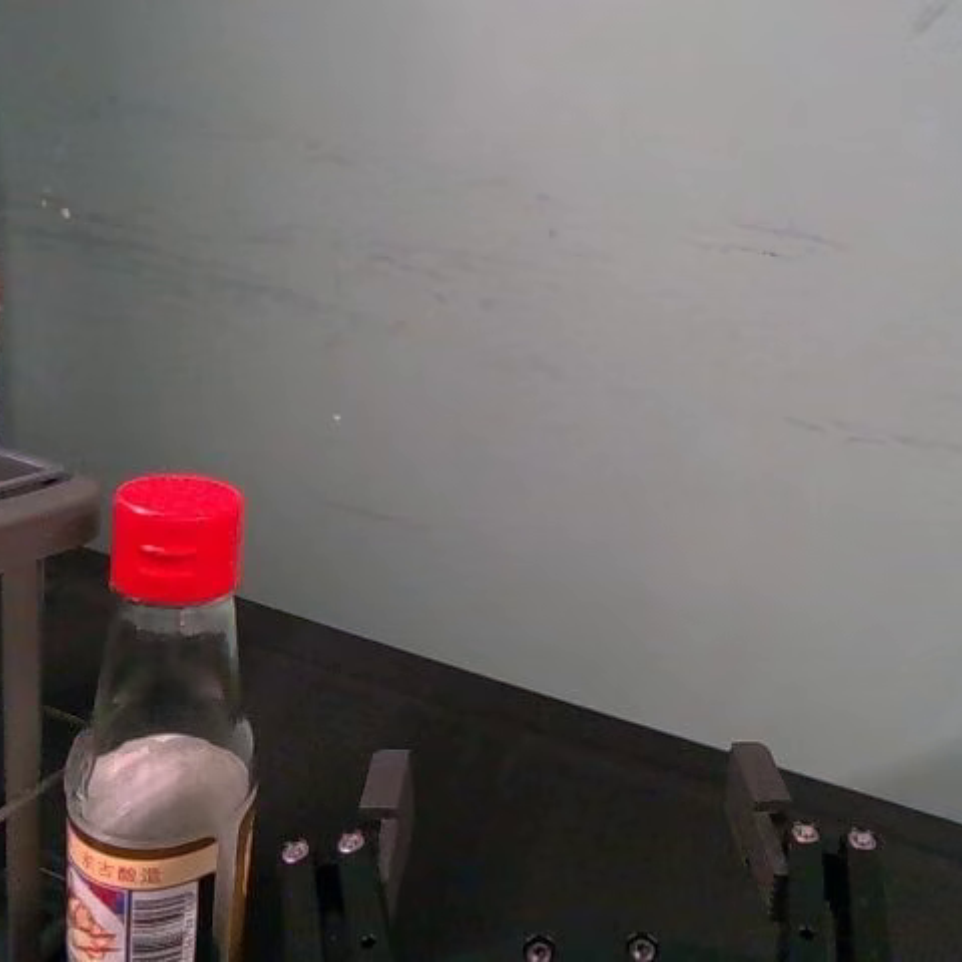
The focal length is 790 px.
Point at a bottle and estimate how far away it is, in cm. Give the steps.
Location: (159, 782)
Endpoints: (93, 718), (245, 718)
Size in pixels = 245 − 93 = 152 px
Actual size ≈ 3.7 cm
Depth = focal length × actual size ÷ size in pixels = 790 × 3.7 ÷ 152 = 19.2 cm
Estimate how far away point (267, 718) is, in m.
0.393
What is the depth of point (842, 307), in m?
0.649
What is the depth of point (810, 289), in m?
0.652
